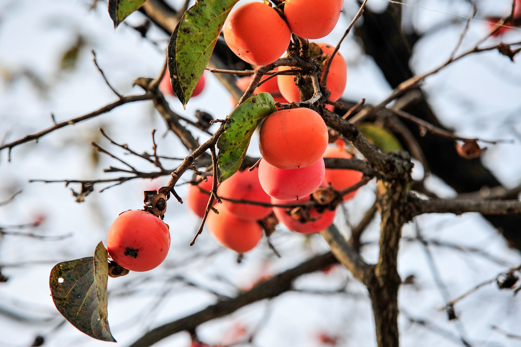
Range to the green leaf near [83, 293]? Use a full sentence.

In camera coordinates, the green leaf near [83, 293] has a depth of 20.6 inches.

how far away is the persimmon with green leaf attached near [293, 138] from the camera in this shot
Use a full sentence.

Measured from the camera, the persimmon with green leaf attached near [293, 138] is 19.5 inches away.

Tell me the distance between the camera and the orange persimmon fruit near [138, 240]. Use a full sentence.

The distance from the camera to the orange persimmon fruit near [138, 240] comes out to 21.0 inches.

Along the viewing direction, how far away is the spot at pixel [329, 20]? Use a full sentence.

The spot at pixel [329, 20] lies at roughly 21.0 inches from the camera.

